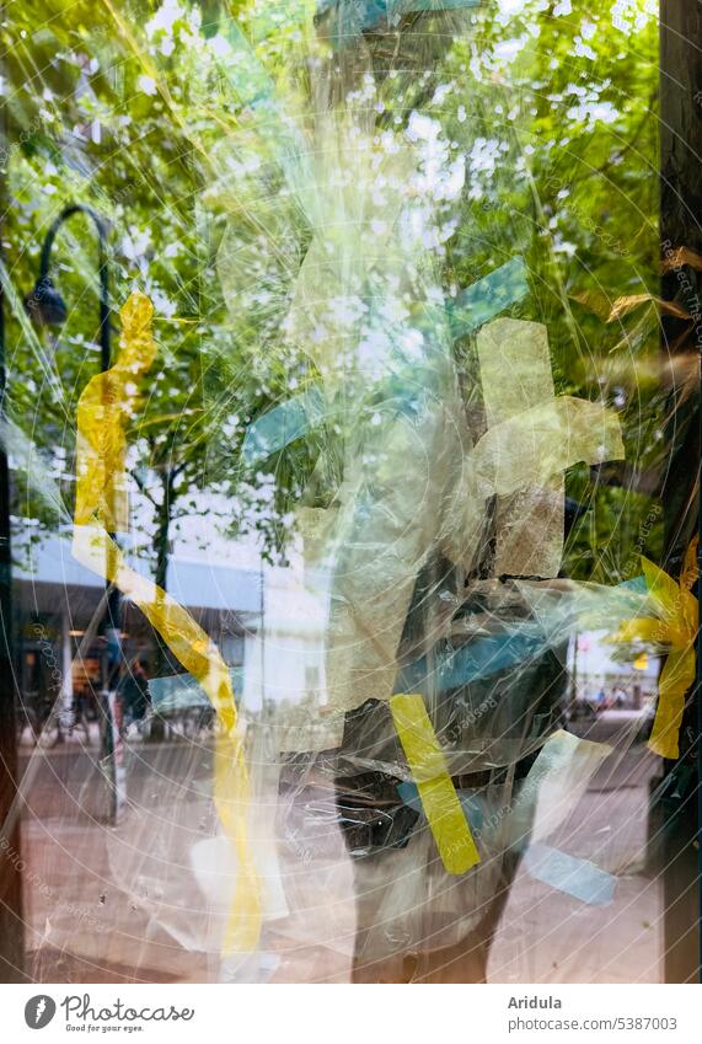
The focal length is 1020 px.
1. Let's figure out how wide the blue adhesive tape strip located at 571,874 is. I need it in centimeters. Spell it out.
Five centimetres.
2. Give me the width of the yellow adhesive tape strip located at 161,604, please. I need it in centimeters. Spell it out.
Five centimetres.
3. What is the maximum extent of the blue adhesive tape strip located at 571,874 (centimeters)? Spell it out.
Fifteen centimetres.
